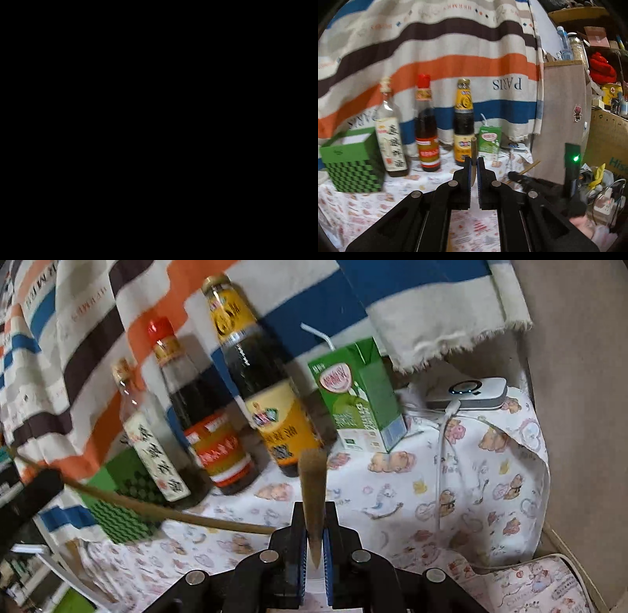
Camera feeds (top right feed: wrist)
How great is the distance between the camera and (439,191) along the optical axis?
2.78 inches

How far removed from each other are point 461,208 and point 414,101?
27.8cm

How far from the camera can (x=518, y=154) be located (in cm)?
41.9

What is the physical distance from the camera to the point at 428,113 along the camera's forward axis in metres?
0.281

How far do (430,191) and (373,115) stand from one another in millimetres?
286

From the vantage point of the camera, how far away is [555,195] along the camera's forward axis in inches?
4.68

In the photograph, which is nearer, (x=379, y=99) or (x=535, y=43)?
(x=379, y=99)

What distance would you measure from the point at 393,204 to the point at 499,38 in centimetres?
61.1

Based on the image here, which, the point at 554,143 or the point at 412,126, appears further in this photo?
the point at 554,143

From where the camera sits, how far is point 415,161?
0.350 meters

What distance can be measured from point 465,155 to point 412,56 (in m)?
0.309

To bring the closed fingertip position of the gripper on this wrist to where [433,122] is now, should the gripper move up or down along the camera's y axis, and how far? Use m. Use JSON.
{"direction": "up", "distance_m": 0.051}

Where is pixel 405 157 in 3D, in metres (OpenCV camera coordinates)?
(-0.181, 0.075, 0.276)

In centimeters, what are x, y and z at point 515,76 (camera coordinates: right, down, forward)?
(12.0, -14.5, 29.2)

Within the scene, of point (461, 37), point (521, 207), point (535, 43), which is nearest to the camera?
point (521, 207)

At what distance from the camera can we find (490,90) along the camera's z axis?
1.226 feet

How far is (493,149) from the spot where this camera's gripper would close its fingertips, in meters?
0.248

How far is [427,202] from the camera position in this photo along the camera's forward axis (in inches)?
2.51

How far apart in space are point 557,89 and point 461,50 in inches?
13.00

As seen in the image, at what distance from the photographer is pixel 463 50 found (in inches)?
10.81

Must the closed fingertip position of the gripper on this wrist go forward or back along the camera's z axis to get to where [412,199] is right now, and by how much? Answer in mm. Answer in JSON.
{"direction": "back", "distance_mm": 71}

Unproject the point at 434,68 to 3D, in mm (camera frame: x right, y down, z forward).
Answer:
(-104, -169, 286)

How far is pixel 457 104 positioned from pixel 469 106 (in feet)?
0.102

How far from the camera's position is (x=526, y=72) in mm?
295

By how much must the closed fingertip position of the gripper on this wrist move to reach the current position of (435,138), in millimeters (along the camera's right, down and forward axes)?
(-96, -11, 165)

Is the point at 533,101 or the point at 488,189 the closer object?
the point at 488,189

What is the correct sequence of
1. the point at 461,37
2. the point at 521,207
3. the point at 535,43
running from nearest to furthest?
the point at 521,207 → the point at 461,37 → the point at 535,43
